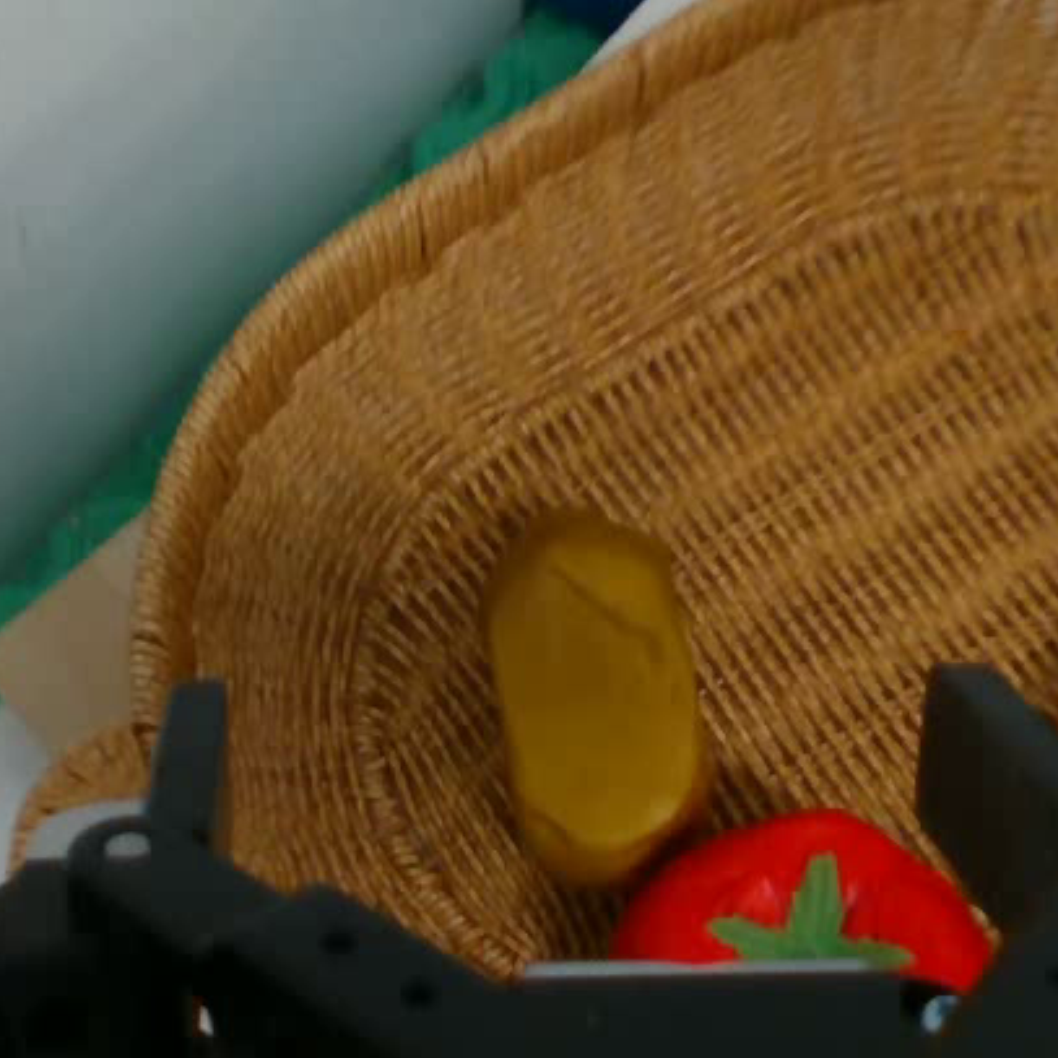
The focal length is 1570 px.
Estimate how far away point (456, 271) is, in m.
0.416
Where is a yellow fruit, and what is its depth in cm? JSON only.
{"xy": [586, 617], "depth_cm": 37.3}
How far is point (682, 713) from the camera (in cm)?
35.9
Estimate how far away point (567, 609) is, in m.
0.374
